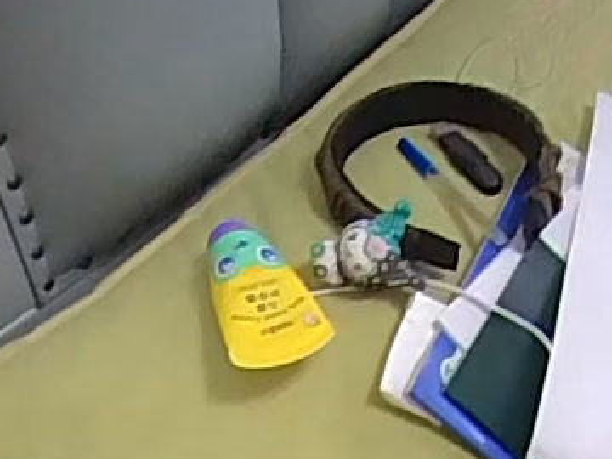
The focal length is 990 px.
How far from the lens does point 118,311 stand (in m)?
0.588

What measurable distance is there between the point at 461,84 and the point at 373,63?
0.433 feet

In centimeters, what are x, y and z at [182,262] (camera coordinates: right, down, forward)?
(-7.5, 2.1, 61.5)

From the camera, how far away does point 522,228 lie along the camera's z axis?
1.881 feet

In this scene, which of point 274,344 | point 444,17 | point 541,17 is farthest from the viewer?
point 444,17

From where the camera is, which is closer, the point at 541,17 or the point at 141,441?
the point at 141,441

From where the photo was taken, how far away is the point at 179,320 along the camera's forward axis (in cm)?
57.0

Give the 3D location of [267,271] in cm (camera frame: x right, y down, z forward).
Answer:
(-2.0, 2.2, 53.5)

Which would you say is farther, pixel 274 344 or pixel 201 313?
pixel 201 313

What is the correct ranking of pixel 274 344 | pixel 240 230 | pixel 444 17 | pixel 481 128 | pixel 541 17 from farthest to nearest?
1. pixel 444 17
2. pixel 541 17
3. pixel 481 128
4. pixel 240 230
5. pixel 274 344

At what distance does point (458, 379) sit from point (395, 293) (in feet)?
0.208

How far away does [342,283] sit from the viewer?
560 millimetres

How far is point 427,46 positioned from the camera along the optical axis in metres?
0.805

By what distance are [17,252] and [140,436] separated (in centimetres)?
23.5

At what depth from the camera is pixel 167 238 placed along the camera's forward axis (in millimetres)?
646

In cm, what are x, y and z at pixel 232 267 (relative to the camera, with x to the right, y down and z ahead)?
(-4.0, 2.1, 54.4)

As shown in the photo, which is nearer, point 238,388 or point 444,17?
point 238,388

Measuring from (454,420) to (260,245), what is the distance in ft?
0.469

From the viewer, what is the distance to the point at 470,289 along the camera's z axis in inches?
21.85

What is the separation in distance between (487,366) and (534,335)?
0.113ft

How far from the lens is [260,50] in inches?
35.09

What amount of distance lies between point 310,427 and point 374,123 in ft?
0.757

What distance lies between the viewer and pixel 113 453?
514mm
